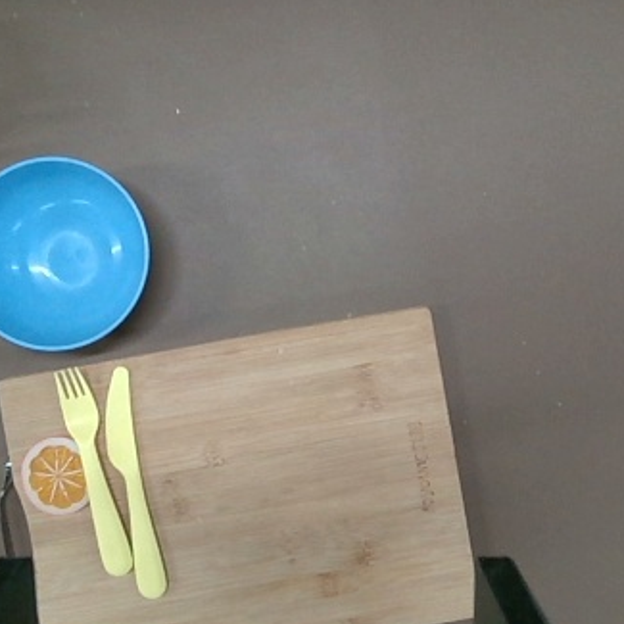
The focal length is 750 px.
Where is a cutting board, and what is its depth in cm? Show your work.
Position in the image: (298, 496)
Opposite edges: (28, 534), (456, 462)
Size in pixels = √((456 - 28)² + (534 - 462)²) = 434 px
Real size ≈ 32.5 cm
Distance = focal length · real size / size in pixels = 750 · 32.5 / 434 = 56.2 cm
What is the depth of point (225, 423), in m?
0.56
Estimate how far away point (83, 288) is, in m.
0.55
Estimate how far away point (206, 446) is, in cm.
55.5
